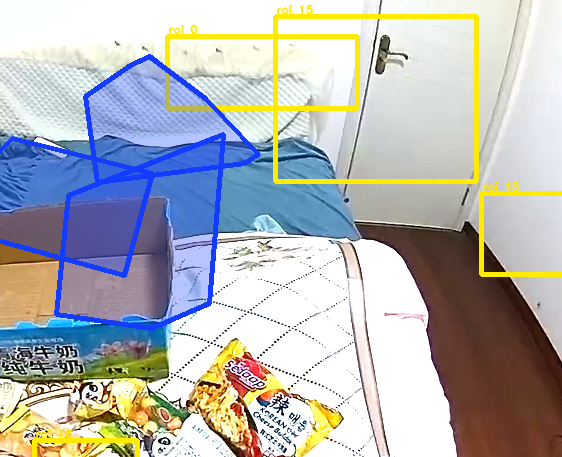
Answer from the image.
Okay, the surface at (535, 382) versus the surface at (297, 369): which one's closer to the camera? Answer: the surface at (297, 369)
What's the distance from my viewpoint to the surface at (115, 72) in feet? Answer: 5.3 ft
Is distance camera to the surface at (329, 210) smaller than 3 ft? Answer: no
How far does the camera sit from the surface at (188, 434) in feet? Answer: 1.4 ft
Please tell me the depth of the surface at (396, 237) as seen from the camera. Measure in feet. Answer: 7.5 ft
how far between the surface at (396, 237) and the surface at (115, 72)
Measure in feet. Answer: 5.0 ft
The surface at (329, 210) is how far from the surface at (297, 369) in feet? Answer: 3.4 ft
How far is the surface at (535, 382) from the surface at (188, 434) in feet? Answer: 5.8 ft
